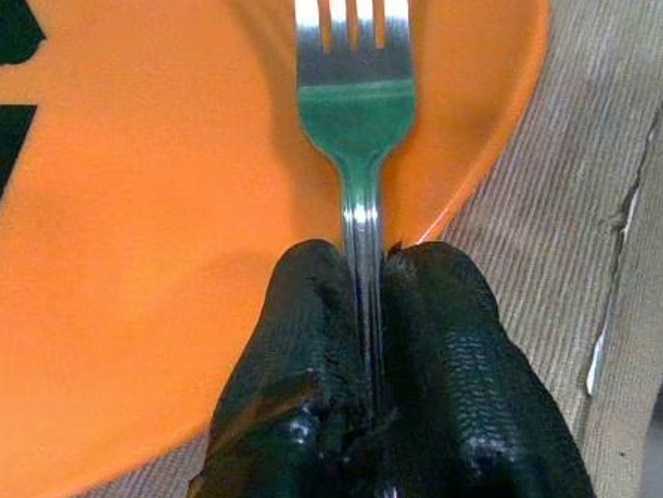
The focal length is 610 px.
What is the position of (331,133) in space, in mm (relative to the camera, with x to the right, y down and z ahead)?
(0, -22, 114)

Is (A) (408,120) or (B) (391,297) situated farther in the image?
(A) (408,120)

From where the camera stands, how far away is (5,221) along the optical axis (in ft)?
0.417

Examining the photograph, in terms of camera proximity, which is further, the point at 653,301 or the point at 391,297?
the point at 653,301

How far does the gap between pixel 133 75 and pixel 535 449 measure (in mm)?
123

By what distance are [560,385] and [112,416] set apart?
0.258ft

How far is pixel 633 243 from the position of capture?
0.396 ft

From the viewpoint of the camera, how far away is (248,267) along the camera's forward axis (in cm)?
11.5

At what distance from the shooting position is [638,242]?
0.121 m

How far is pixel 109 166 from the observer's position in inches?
5.16

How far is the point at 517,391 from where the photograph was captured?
64 mm

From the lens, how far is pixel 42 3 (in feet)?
0.514

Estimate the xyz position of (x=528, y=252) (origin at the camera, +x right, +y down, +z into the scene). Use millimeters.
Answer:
(39, 1, 120)

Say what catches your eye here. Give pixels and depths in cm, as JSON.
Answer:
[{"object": "silver fork", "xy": [350, 67], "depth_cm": 11.9}]

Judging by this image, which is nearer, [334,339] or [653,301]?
[334,339]

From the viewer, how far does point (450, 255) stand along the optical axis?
0.306ft
